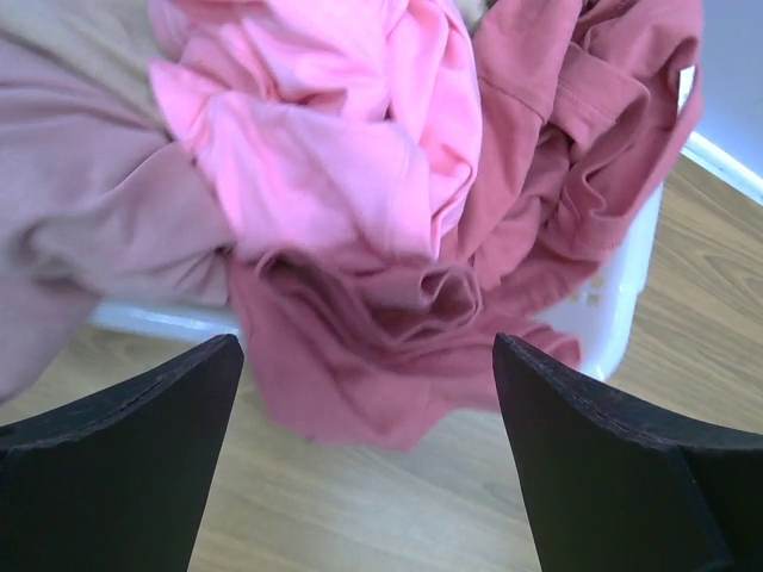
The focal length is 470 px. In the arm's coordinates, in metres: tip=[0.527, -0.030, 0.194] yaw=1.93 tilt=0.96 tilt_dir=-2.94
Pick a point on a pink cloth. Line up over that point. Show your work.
Pink cloth: at (327, 116)
Going straight down, the gripper lands at: (351, 339)
Offset right in the image ≈ -0.011 m
Offset up in the image ≈ 0.081 m
Image right, in the arm's axes = (cos(yaw), sin(yaw)) = (cos(1.93), sin(1.93)) = (-0.352, 0.936)
Image up, in the arm's axes = (-sin(yaw), cos(yaw)) = (-0.936, -0.352)
Move = offset right × image right + offset up × image up = -0.011 × (-0.352, 0.936) + 0.081 × (-0.936, -0.352) = (-0.072, -0.039) m
Target = tip + move = (0.527, -0.030) + (-0.072, -0.039) = (0.455, -0.069) m
Length of the move = √((-0.072)² + (-0.039)²) = 0.082 m
Lined up before moving (within 0.02 m)? 0.082 ≥ 0.02, so no
